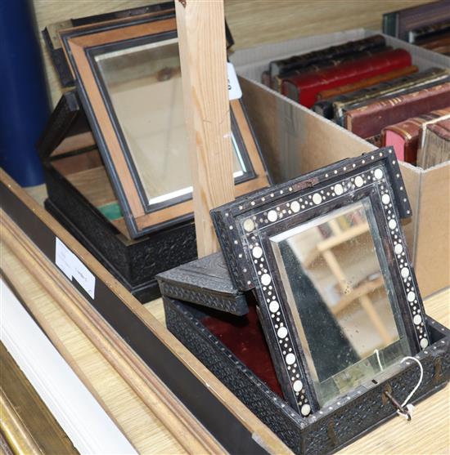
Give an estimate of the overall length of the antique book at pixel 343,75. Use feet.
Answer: 0.6 feet
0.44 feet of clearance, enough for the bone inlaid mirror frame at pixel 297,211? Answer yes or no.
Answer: No
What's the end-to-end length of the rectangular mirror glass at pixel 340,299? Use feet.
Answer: 0.6 feet
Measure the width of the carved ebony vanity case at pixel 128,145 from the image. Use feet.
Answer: 0.9 feet
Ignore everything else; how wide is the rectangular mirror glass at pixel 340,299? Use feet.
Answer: 0.4 feet
